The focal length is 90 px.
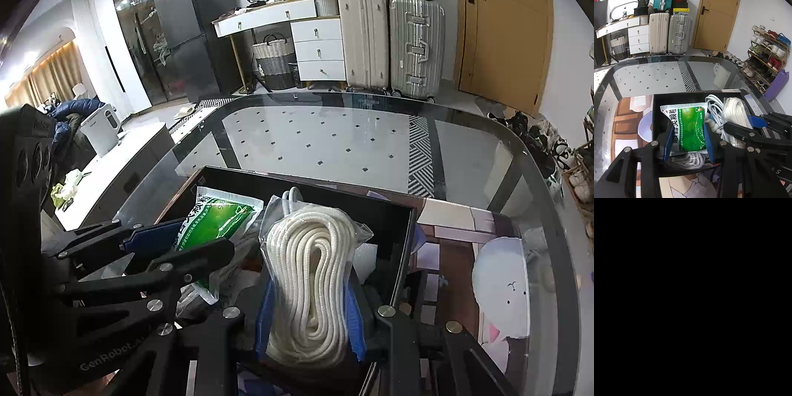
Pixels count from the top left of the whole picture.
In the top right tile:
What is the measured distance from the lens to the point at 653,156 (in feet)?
0.189

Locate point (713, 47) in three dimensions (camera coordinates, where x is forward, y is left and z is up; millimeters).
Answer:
(1969, -489, 1237)

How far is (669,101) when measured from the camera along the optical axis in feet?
0.493

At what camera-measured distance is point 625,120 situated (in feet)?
0.538

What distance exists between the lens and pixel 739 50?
5.591ft

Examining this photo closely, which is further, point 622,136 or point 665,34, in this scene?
point 665,34

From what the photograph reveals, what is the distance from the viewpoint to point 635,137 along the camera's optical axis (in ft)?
0.481

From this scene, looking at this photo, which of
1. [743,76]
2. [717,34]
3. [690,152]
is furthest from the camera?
[717,34]

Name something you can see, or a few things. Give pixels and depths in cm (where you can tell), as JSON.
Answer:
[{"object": "shoe rack", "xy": [769, 50]}, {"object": "glass table", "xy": [653, 76]}, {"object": "white cable", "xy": [714, 105]}, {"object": "rope bag", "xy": [734, 112]}, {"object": "black box", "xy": [677, 96], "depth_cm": 15.0}, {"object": "printed mat", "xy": [627, 122], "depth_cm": 16.2}]

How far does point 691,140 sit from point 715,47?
2342mm

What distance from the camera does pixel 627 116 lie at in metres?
0.171

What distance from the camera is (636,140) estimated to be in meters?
0.144

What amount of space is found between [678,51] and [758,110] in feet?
4.777

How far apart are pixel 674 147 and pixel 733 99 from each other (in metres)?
0.106

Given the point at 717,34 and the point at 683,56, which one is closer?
the point at 683,56

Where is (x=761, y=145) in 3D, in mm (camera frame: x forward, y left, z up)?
(69, -72, -47)

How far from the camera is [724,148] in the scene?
69mm

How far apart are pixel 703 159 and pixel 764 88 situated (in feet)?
4.961
